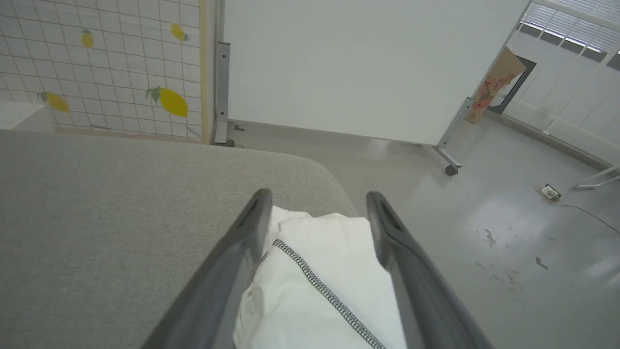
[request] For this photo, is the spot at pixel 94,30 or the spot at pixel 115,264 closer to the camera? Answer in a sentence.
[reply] The spot at pixel 115,264 is in front.
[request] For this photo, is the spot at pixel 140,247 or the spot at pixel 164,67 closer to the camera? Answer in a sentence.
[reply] The spot at pixel 140,247 is in front.
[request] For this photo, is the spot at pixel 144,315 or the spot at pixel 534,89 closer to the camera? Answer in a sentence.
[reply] The spot at pixel 144,315 is in front.
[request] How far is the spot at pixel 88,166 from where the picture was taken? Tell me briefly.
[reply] Estimated at 26.5 centimetres.
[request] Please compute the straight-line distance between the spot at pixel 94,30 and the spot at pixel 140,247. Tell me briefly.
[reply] About 68.2 centimetres, straight-line.
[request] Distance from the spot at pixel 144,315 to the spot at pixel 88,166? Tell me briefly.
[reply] approx 19.4 centimetres
